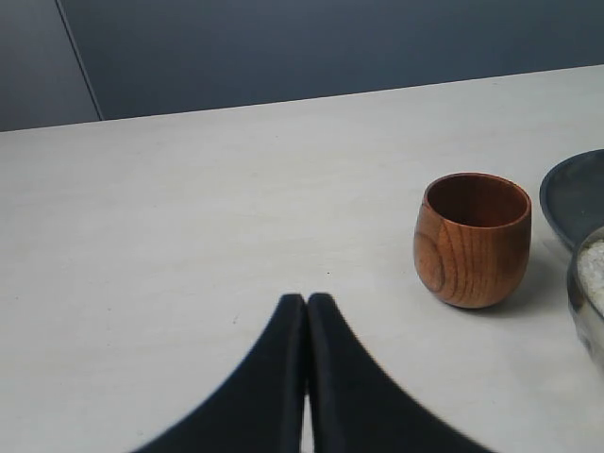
shallower of pixel (600, 276) and pixel (38, 203) - Pixel (600, 276).
depth to pixel (585, 265) - 27 centimetres.
pixel (154, 413) depth from viewpoint - 29 centimetres.
depth at pixel (524, 185) - 45 centimetres.
